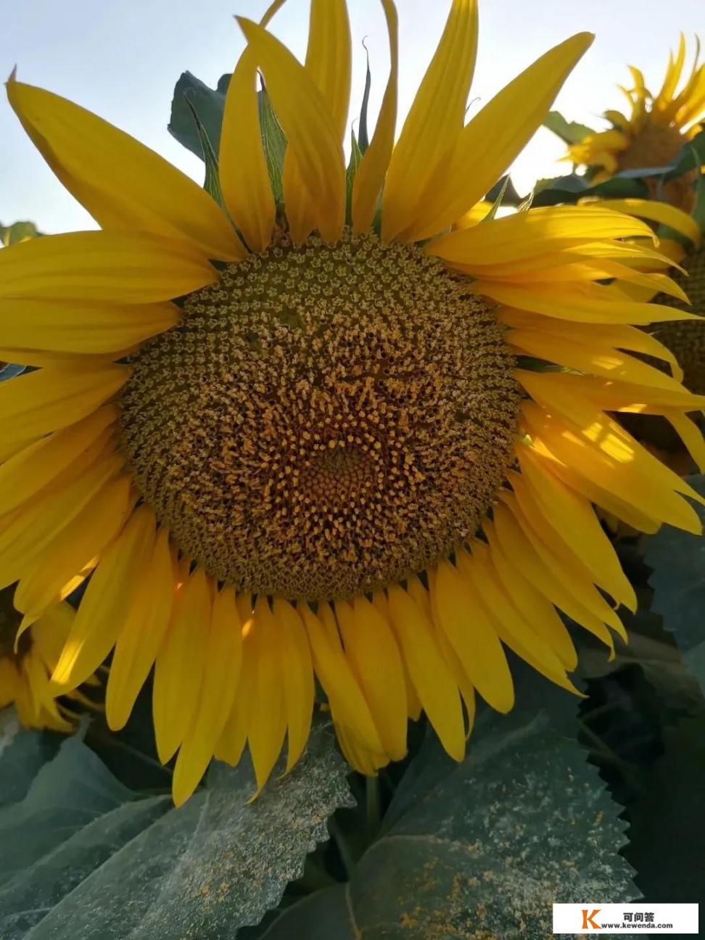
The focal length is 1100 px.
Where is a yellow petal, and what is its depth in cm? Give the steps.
Location: (121, 175)
Edges: (6, 88), (241, 257)
Size in the image = √((241 − 6)² + (257 − 88)²) = 289 px
True size ≈ 9.5 cm
Depth = focal length × true size / size in the image = 1100 × 9.5 / 289 = 36.2 cm
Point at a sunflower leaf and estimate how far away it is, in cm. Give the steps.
Location: (478, 845)
Edges: (260, 938), (604, 791)
Size in the image = √((604 − 260)² + (938 − 791)²) = 374 px
True size ≈ 15.9 cm
Depth = focal length × true size / size in the image = 1100 × 15.9 / 374 = 46.8 cm
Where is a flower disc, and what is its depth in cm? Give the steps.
Location: (324, 418)
Edges: (138, 482), (510, 352)
Size in the image = √((510 − 138)² + (482 − 352)²) = 394 px
True size ≈ 15.4 cm
Depth = focal length × true size / size in the image = 1100 × 15.4 / 394 = 43.0 cm
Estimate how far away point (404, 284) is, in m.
0.413
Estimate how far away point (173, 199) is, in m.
0.370
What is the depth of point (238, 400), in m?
0.414
